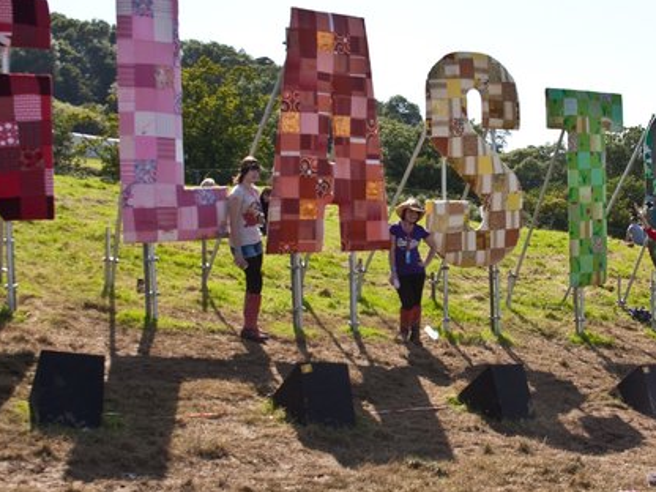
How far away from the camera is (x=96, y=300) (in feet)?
42.1

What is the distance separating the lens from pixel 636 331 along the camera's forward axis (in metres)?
16.4

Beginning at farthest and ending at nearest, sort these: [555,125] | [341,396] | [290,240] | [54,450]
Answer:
[555,125]
[290,240]
[341,396]
[54,450]

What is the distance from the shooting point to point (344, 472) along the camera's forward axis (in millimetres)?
8438

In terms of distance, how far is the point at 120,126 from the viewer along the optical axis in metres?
11.7

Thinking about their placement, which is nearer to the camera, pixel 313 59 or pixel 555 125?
pixel 313 59

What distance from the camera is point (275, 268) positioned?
16.6m

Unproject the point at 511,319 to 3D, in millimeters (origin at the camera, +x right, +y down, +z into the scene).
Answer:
(2740, 1097, 15804)

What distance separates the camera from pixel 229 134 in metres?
36.5

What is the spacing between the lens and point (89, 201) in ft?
67.8

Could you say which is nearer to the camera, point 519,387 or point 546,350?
point 519,387

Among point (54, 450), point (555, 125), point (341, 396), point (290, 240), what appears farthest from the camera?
point (555, 125)

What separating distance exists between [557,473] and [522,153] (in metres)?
46.2

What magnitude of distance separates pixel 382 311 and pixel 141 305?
357cm

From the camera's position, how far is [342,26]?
1307 cm

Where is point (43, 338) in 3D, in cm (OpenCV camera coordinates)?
(-286, 93, 1119)

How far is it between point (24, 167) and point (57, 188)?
10.8 meters

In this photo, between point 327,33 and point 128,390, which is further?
point 327,33

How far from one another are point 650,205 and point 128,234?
8361 mm

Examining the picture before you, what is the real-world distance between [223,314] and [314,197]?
1.93m

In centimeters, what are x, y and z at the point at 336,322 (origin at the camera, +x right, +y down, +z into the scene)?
(12, 100, 1402)

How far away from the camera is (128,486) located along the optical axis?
764cm

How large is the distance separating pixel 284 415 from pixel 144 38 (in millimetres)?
4511
